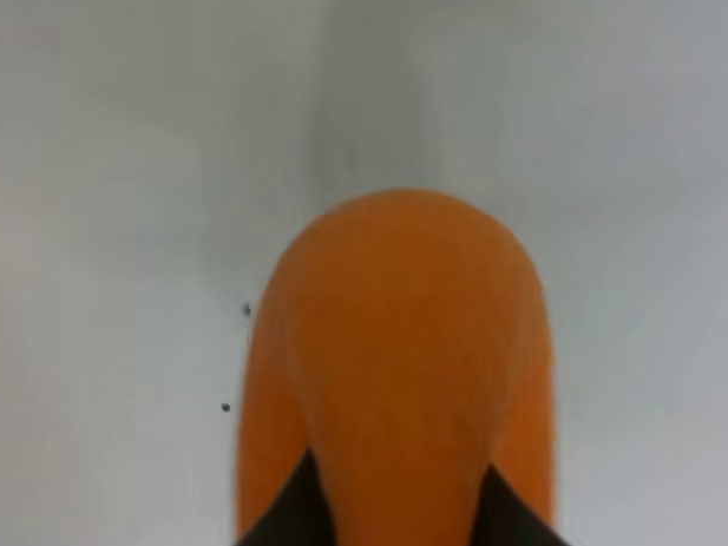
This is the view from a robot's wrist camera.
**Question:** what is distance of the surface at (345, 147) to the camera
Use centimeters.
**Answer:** About 17.3 cm from the camera.

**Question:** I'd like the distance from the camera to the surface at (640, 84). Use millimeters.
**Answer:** The camera is 167 mm from the surface at (640, 84).

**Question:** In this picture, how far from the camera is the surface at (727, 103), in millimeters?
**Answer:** Depth: 168 mm.

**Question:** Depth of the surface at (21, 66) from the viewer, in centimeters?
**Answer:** The surface at (21, 66) sits about 17.1 cm away.

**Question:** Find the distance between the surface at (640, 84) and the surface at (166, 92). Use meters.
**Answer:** They're about 0.111 m apart.

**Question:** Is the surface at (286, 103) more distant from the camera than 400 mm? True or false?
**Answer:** false

